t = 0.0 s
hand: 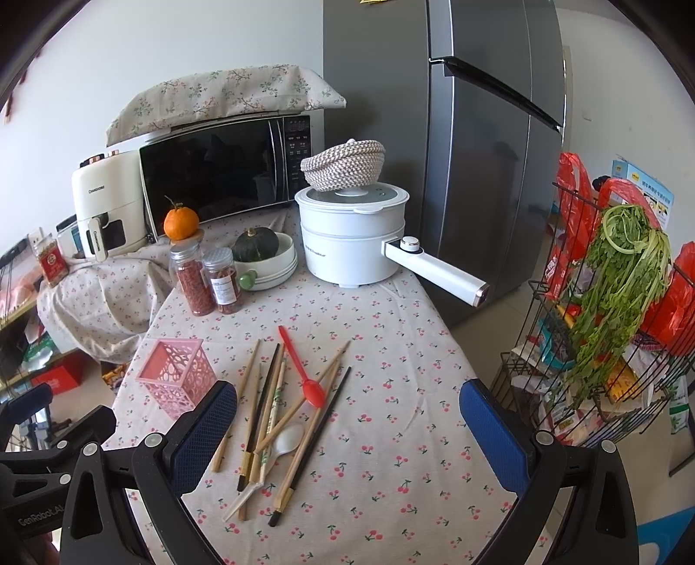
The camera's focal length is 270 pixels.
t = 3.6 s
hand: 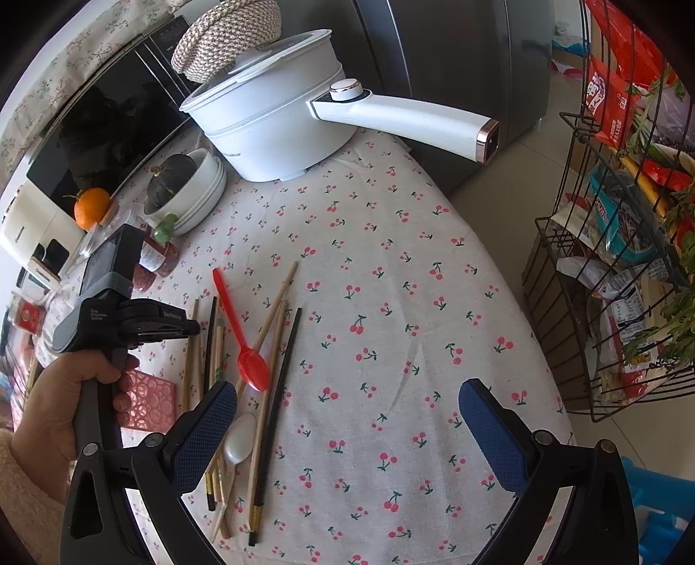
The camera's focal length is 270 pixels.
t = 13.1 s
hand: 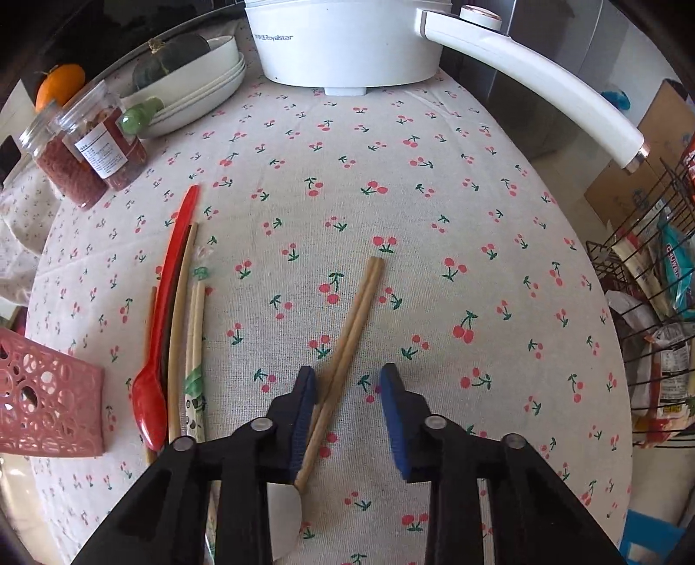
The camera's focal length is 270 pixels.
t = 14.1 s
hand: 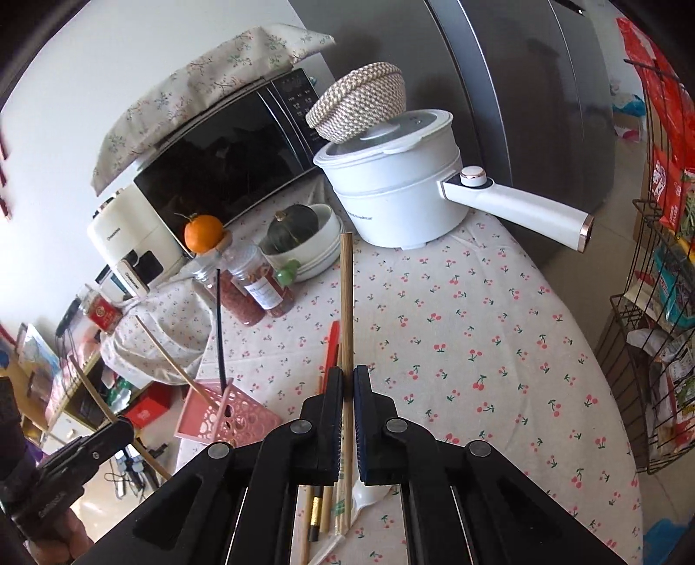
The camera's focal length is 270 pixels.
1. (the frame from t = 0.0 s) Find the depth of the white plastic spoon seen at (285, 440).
About 279 mm.
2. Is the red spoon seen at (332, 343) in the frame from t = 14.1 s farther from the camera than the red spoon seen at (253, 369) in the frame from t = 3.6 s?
Yes.
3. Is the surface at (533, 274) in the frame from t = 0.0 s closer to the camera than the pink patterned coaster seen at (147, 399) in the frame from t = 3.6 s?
No.
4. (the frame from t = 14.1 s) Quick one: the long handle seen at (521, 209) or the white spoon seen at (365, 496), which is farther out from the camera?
The long handle.
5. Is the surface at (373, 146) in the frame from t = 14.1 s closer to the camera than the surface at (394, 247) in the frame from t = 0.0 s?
Yes.
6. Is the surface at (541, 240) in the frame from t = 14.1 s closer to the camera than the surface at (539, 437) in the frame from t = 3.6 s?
No.
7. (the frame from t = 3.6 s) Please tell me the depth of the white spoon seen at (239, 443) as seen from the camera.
About 208 mm.
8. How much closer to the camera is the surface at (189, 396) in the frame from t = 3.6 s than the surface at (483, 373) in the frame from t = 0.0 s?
473 mm.
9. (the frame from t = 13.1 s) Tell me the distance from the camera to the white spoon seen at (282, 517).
About 100 mm.
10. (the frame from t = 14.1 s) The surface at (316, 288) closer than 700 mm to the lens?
Yes.
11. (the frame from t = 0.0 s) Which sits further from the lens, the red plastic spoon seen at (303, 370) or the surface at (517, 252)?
The surface at (517, 252).
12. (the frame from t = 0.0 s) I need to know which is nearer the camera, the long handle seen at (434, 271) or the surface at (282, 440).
The surface at (282, 440).
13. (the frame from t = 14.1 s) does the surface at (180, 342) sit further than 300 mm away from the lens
Yes.
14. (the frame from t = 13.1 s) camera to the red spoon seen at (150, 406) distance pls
About 108 mm.
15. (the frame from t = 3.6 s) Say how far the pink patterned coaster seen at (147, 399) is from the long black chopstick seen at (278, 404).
About 161 mm.
